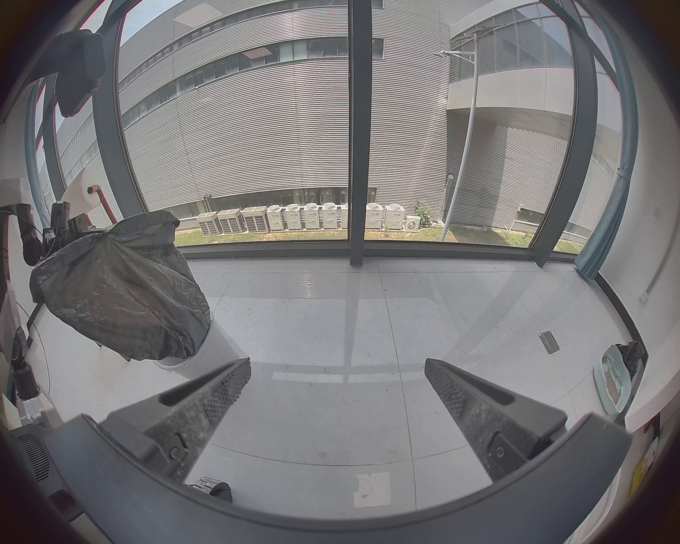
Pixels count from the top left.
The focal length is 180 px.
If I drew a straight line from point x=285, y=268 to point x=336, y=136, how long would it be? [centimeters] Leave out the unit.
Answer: 33.0
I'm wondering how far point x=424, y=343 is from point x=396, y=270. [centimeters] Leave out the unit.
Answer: 20.0
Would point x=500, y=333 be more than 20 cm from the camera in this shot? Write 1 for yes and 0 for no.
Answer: 1
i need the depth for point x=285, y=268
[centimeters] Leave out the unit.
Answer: 45.4
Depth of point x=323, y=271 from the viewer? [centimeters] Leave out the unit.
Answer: 44.5
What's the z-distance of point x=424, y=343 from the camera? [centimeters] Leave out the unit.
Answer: 29.8
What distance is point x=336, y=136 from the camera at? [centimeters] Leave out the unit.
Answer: 33.9
